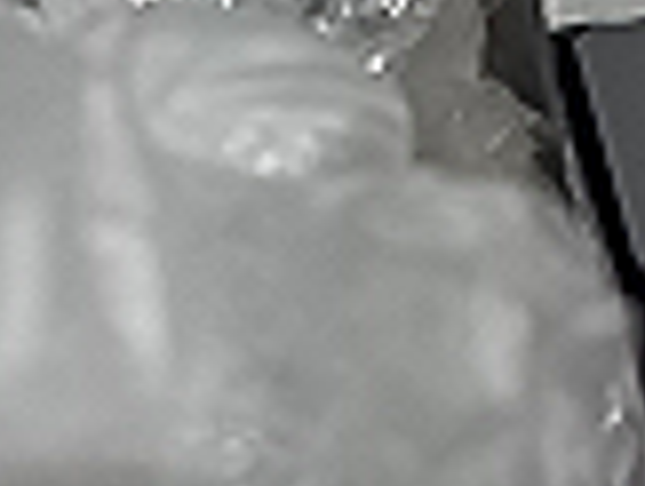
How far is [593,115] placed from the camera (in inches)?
20.36

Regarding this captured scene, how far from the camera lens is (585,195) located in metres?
0.514

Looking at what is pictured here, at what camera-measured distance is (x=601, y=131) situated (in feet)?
1.691

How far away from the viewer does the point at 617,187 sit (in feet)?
1.674

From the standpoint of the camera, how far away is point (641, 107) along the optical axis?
52.4 centimetres

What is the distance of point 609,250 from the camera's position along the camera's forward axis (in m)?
0.502
